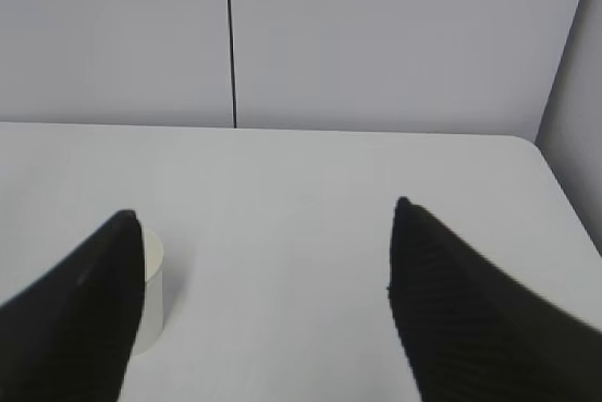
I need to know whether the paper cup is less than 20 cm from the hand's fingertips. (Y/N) N
